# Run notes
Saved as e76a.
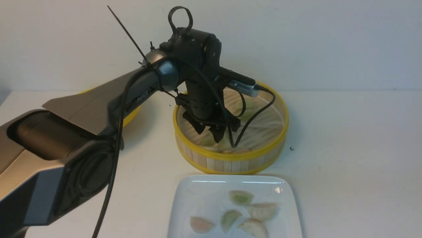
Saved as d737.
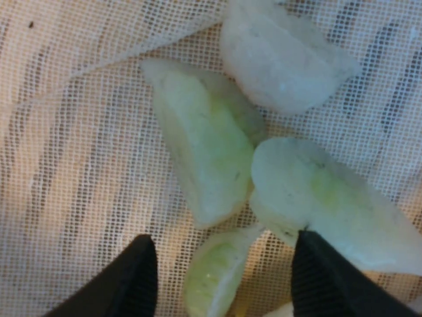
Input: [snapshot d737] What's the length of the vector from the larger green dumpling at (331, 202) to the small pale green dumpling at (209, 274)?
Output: 0.05 m
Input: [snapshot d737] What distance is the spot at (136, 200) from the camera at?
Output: 0.15 m
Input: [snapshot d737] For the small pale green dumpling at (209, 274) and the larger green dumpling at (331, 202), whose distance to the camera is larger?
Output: The small pale green dumpling
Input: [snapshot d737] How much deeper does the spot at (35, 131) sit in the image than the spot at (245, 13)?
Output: 0.04 m
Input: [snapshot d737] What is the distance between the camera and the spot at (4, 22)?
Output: 0.14 m
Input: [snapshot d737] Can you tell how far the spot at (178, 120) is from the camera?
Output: 0.12 m
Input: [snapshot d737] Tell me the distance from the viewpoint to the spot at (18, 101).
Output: 0.14 m
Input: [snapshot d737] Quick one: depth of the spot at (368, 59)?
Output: 0.14 m
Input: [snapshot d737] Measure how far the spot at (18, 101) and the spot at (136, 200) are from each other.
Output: 0.05 m
